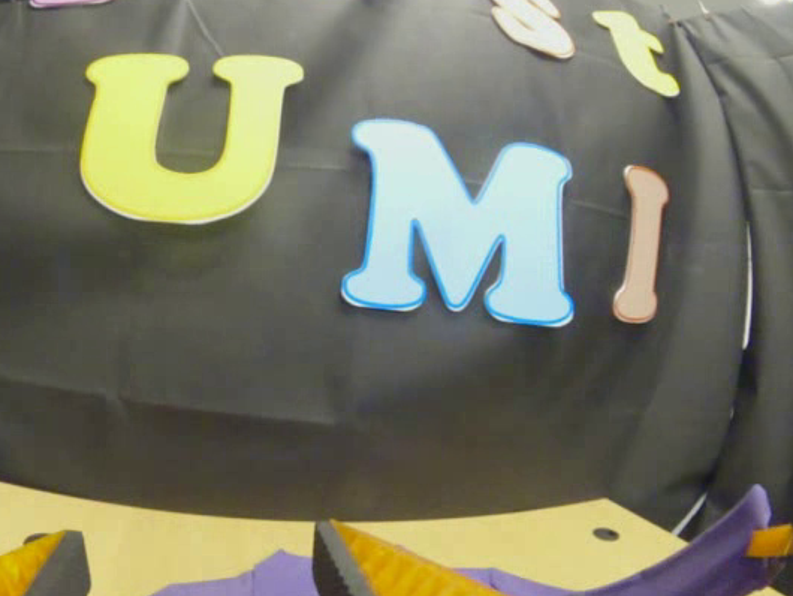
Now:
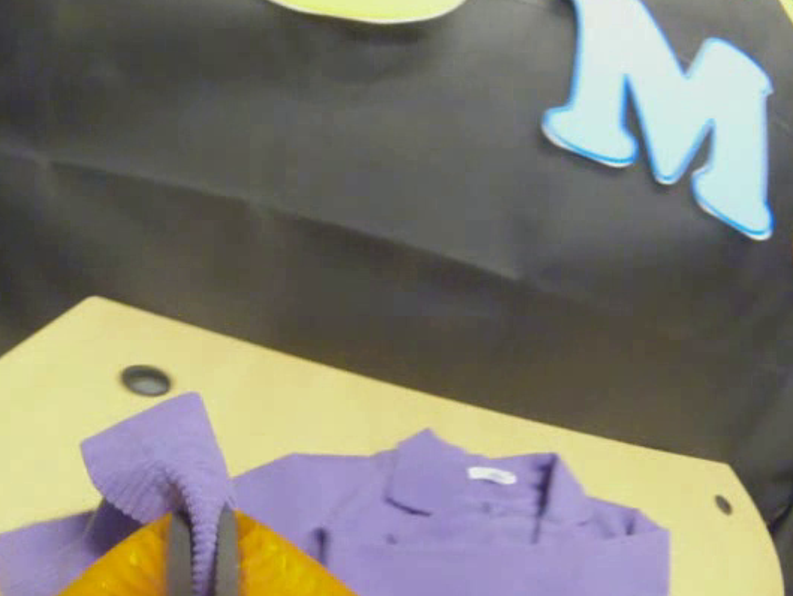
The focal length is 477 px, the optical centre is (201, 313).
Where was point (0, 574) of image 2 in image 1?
out of view
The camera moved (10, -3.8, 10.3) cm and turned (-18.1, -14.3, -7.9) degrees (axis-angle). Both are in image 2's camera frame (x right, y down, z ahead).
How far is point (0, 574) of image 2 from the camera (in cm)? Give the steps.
In image 1: out of view, so can't triangulate
Depth ~ 22.8 cm
